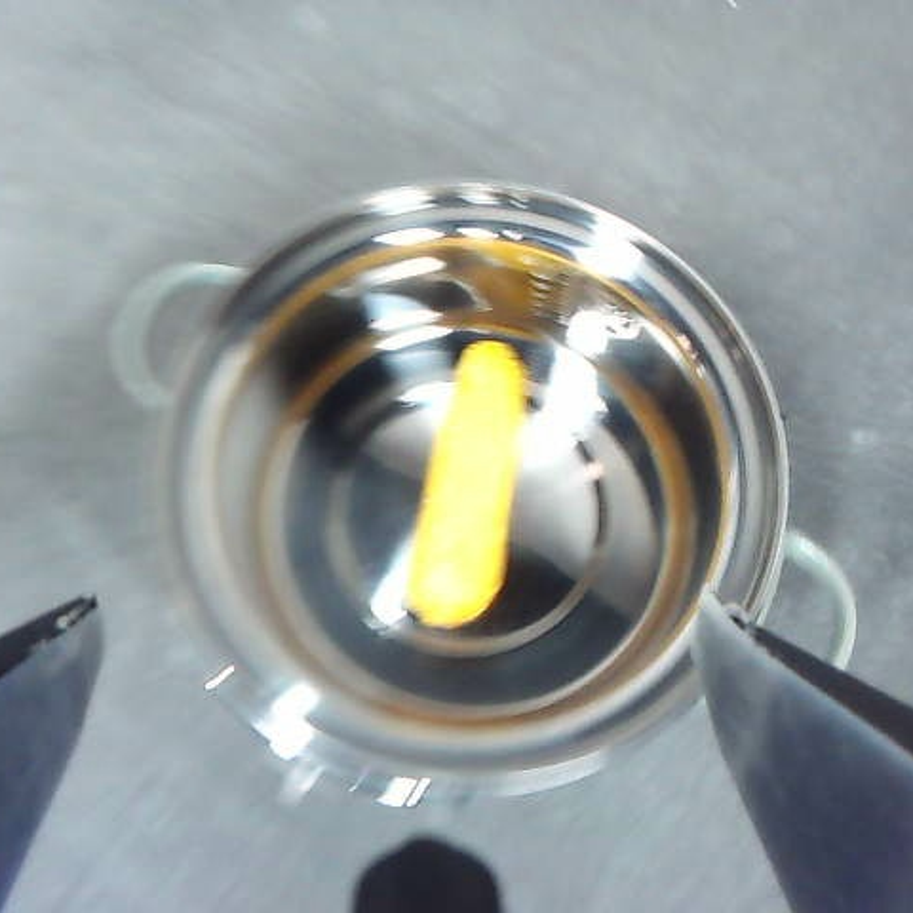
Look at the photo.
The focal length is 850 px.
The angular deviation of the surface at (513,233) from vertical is 54 deg.
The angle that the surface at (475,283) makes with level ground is 81 deg.
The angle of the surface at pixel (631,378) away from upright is 11 deg.
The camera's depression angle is 73 deg.
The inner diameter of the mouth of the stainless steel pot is 21.3cm.
